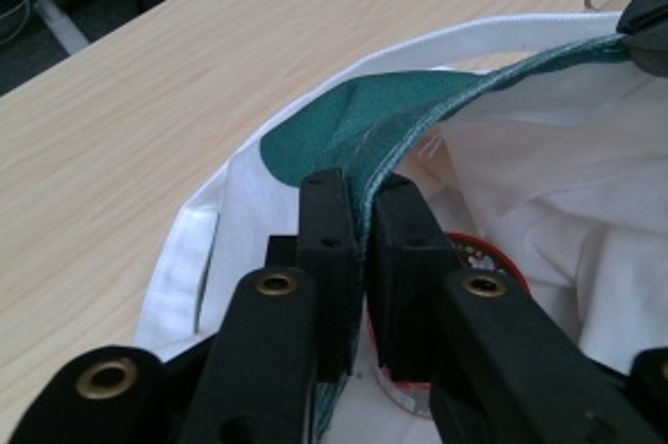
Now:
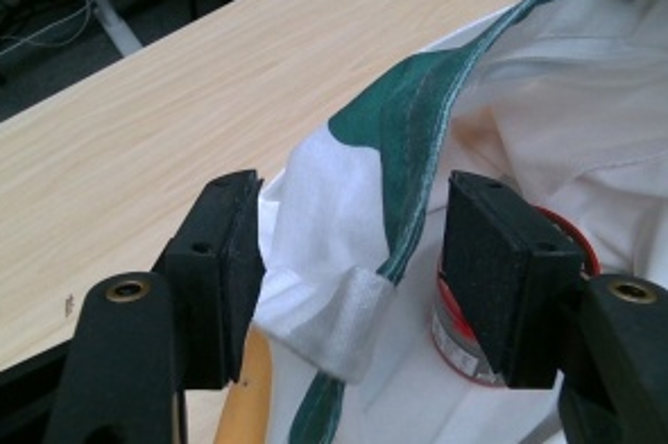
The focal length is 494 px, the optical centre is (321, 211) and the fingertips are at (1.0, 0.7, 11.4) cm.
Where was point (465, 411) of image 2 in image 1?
out of view
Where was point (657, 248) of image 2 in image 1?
[602, 270]
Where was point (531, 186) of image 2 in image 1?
[480, 205]
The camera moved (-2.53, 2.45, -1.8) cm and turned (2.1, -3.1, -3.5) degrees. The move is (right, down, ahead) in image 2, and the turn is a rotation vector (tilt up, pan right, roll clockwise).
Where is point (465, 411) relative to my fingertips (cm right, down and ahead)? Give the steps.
In image 1: out of view, so can't triangulate
Depth by eye ≈ 24.6 cm
Right of the camera = (x − centre x) × depth ÷ focal length = (465 − 321) × 24.6 ÷ 494 = 7.2 cm
Down from the camera = (y − centre y) × depth ÷ focal length = (411 − 211) × 24.6 ÷ 494 = 10.0 cm
From the fingertips = (right, down, depth) − fingertips = (7.2, 10.0, 24.6) − (1.0, 0.7, 11.4) = (6.2, 9.3, 13.2) cm
Would the fingertips close on that exact spot? no
